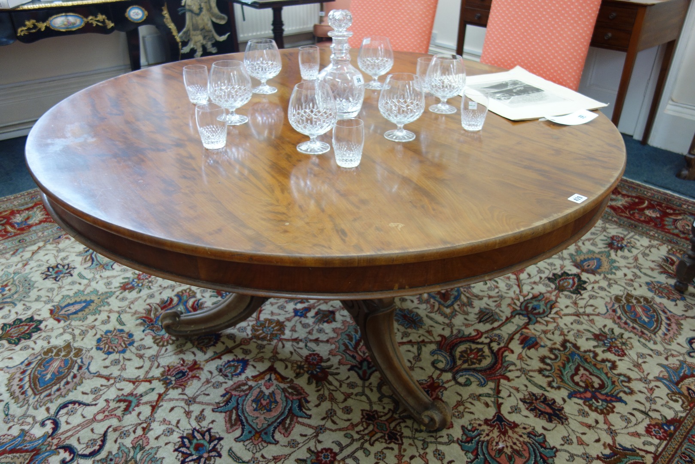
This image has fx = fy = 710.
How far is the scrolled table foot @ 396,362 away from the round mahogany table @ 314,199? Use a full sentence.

The segment joining the scrolled table foot @ 396,362 and the round mahogany table @ 314,199 has a length of 2.0 feet.

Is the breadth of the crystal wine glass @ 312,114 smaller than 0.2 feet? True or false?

False

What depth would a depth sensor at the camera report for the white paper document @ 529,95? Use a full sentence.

Seen from the camera, the white paper document @ 529,95 lies at a depth of 6.1 feet.

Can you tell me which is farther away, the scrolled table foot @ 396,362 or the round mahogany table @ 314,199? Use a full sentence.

When the scrolled table foot @ 396,362 and the round mahogany table @ 314,199 are compared by camera distance, the farther is the scrolled table foot.

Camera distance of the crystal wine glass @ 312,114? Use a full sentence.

The depth of the crystal wine glass @ 312,114 is 4.9 feet.

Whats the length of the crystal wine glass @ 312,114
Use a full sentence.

Physically, the crystal wine glass @ 312,114 is about 0.5 feet in length.

